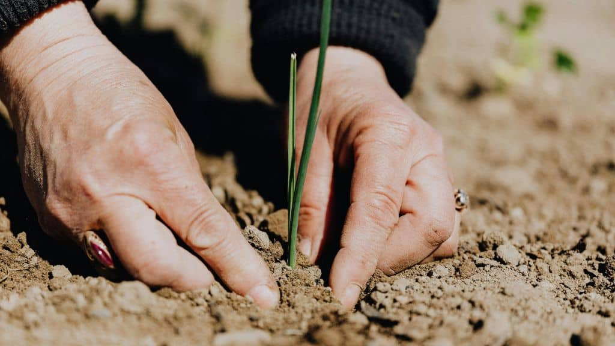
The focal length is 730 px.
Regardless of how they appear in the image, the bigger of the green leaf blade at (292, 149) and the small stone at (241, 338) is the green leaf blade.
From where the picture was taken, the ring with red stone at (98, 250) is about 0.306 meters away.
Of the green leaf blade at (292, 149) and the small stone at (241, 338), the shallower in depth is the small stone.
